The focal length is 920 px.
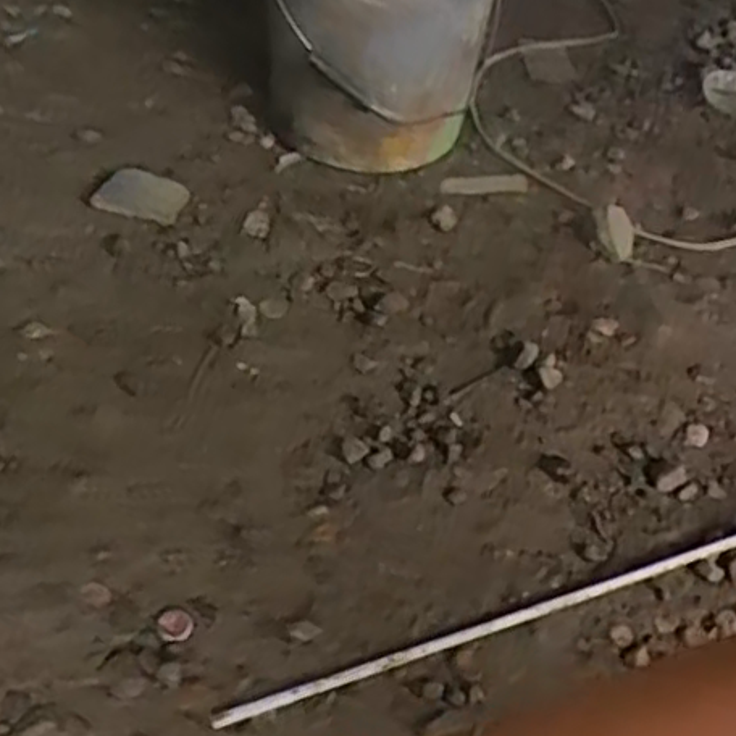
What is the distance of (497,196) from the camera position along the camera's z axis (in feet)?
3.681

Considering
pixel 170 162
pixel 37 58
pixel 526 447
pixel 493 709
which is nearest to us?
pixel 493 709

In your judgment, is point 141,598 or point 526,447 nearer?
point 141,598

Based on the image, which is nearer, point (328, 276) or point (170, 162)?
point (328, 276)

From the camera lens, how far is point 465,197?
112.0 centimetres

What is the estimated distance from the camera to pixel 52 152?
1090 millimetres

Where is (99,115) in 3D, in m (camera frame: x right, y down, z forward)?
(-0.338, -0.318, 1.146)

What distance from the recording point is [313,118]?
107.3 centimetres

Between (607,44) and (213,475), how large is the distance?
0.947 metres

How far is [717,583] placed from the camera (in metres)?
0.790

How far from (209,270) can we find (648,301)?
1.587 feet

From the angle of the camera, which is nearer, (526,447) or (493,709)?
(493,709)

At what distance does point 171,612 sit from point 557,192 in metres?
0.684

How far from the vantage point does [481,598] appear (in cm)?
76.1

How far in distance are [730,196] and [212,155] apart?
653 millimetres

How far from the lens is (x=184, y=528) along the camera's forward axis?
780 millimetres

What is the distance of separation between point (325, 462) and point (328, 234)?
1.023ft

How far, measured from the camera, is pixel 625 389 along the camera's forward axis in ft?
3.027

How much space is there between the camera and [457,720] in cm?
68.8

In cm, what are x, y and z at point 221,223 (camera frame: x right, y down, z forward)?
(-16.5, -16.3, 103.3)

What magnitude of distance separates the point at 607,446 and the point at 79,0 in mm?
1005

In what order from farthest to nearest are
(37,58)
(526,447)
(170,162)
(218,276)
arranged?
(37,58)
(170,162)
(218,276)
(526,447)

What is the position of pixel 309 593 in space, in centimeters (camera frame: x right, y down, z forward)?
(-4.7, 18.0, 74.8)
